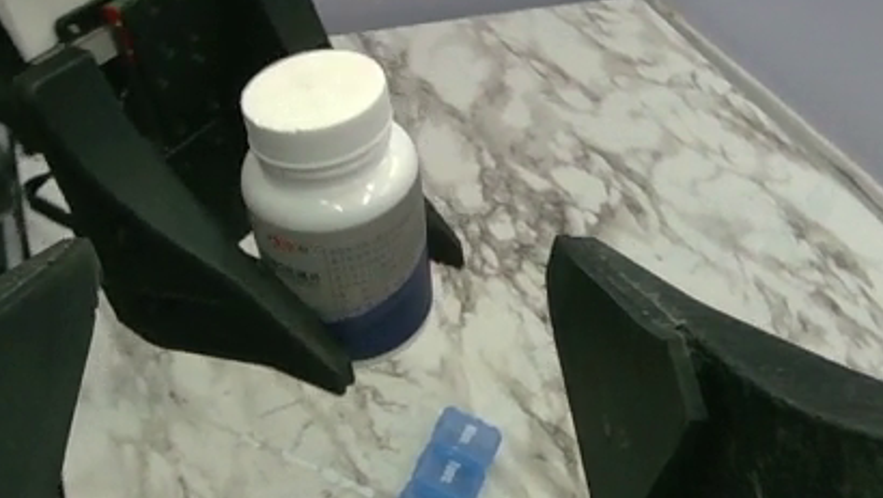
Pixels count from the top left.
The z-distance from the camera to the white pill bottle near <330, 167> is 8.5 inches.
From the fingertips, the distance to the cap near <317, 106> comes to 2.9 inches.
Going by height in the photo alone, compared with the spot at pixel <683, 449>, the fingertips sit higher.
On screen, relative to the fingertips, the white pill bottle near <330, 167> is higher.
